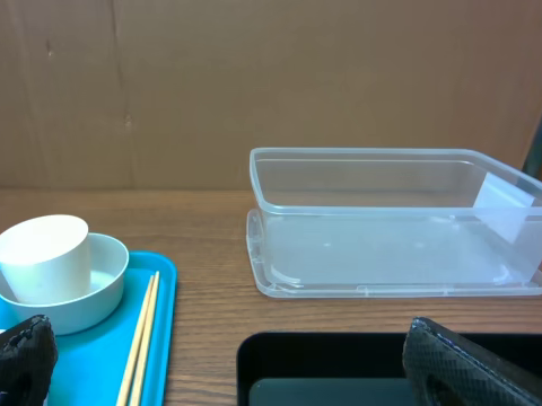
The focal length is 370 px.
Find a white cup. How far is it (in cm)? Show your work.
Position in the image: (40, 249)
Edge pixels: (37, 218), (46, 304)
Span in the image = sqrt((46 - 37)^2 + (304 - 218)^2) = 86 px
True span: about 8.0 cm
Distance from the camera = focal length * true span / span in the image = 370 * 8.0 / 86 = 34.4 cm
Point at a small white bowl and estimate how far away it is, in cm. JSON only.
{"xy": [75, 315], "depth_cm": 32.0}
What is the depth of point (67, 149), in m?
0.61
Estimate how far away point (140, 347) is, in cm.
31.6
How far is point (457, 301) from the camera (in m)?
0.38
